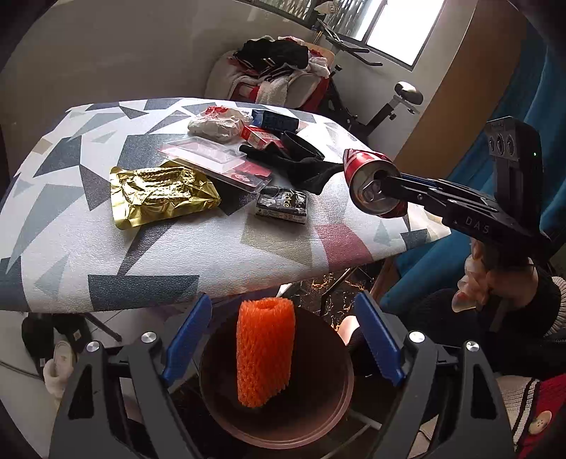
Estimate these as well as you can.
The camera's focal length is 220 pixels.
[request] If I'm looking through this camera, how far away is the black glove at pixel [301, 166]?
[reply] That's 32.1 cm.
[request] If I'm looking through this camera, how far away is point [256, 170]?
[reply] Roughly 31.2 cm.
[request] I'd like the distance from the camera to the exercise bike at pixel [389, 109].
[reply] Maybe 111.8 cm.
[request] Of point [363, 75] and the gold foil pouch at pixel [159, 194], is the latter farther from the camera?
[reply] No
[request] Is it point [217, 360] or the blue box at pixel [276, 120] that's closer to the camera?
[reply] Point [217, 360].
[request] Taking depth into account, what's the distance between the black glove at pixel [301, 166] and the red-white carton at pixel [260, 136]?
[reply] Roughly 10.8 cm in a straight line.
